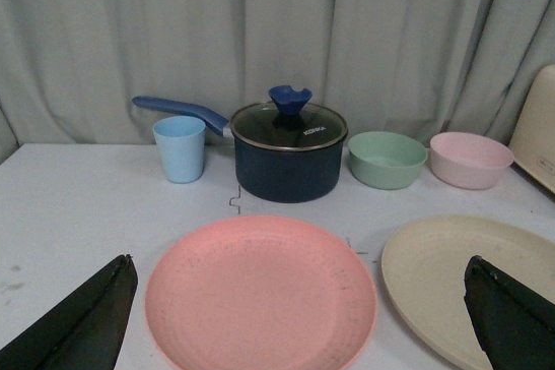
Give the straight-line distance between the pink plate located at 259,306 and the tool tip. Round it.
34 centimetres, roughly.

